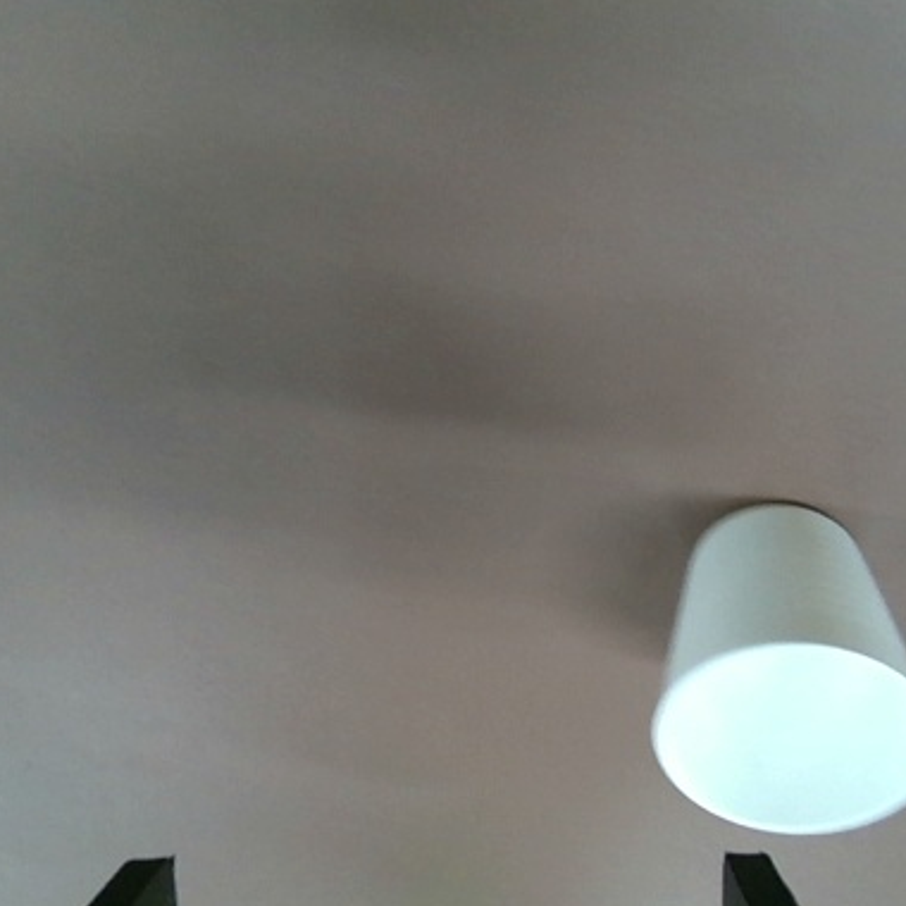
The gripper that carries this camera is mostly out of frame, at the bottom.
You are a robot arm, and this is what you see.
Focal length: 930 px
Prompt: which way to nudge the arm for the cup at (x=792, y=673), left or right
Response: right

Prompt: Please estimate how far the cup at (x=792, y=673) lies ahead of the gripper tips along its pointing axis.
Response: 3.1 inches

